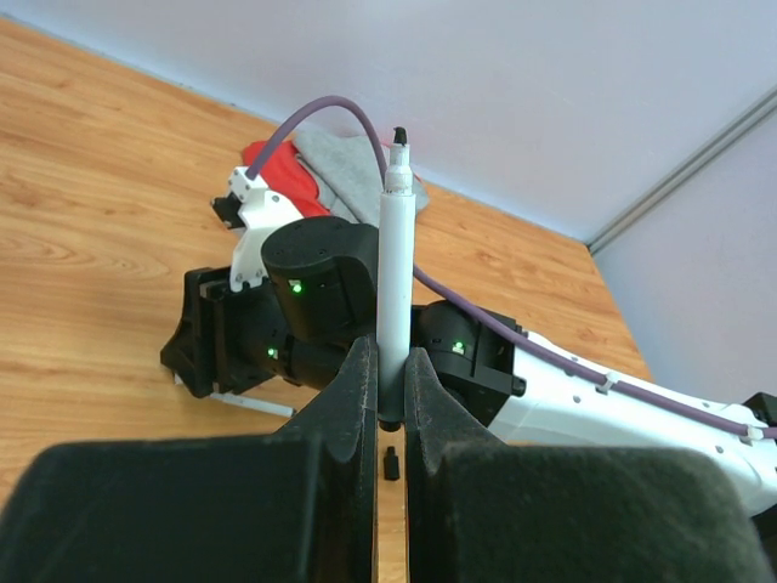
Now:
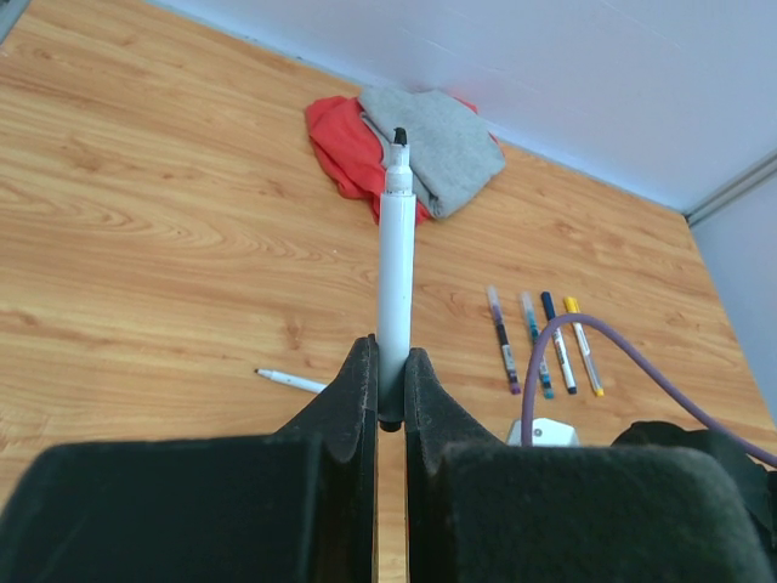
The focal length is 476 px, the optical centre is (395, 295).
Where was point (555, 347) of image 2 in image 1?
hidden
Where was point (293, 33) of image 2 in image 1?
[227, 82]
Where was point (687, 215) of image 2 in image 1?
[589, 245]
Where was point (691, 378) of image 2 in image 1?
hidden
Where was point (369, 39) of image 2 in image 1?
[300, 89]
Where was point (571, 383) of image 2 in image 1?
hidden
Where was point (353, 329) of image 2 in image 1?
hidden
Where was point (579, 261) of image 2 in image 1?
[500, 286]
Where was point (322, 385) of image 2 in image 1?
[273, 405]
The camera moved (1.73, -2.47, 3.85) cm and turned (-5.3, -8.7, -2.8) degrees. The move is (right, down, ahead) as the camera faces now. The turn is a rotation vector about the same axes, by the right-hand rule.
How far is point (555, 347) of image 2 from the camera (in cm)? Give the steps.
Same point in image 1: hidden, so can't triangulate
Estimated depth: about 61.0 cm
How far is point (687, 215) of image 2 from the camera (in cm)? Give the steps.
Same point in image 1: (589, 245)
Lens distortion: small
Without the rotation = (589, 245) rotated by (5.3, 8.7, 2.8) degrees = (687, 206)
Disparity in y = 206 - 215 = -9 px, too small to triangulate
Estimated depth: about 100.6 cm
